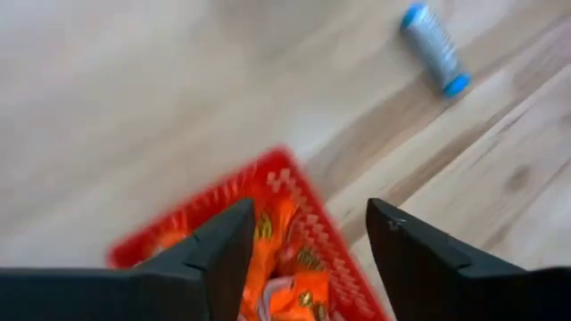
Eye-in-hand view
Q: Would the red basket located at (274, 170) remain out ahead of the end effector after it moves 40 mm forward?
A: yes
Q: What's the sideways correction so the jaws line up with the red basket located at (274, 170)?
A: left by 0.019 m
